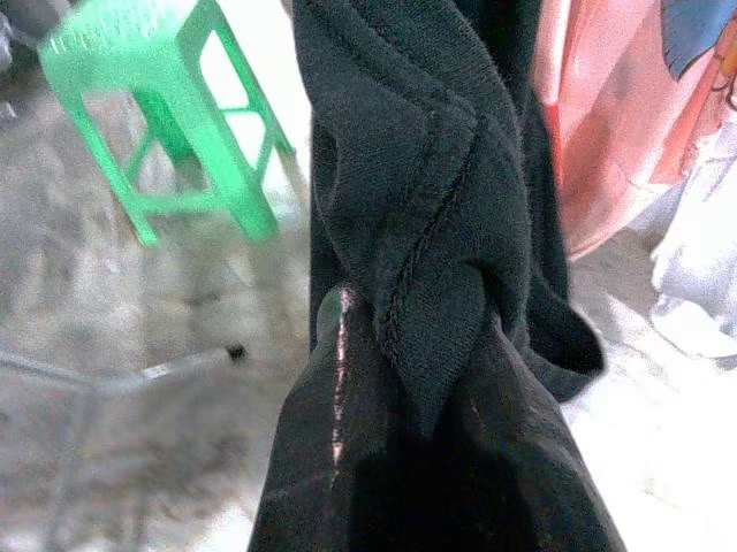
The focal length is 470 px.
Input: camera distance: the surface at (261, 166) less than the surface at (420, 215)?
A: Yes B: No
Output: B
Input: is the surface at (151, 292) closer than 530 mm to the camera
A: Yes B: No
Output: B
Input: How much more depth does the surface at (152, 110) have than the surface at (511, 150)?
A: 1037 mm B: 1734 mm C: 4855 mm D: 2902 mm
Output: A
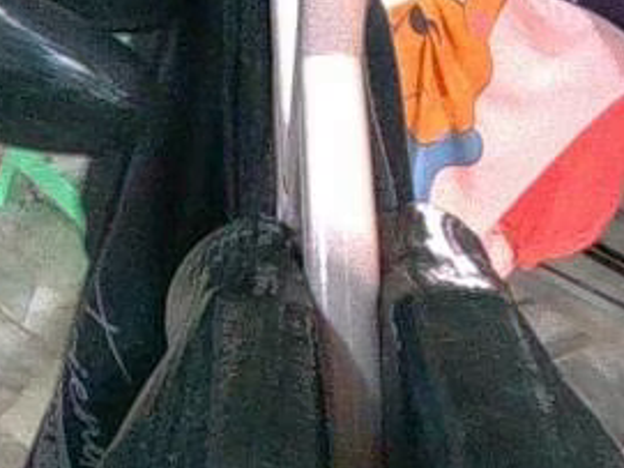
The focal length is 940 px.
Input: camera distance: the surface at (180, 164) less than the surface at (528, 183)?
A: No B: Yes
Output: B
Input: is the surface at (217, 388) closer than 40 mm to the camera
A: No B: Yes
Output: A
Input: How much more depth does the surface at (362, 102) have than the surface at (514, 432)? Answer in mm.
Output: 21 mm
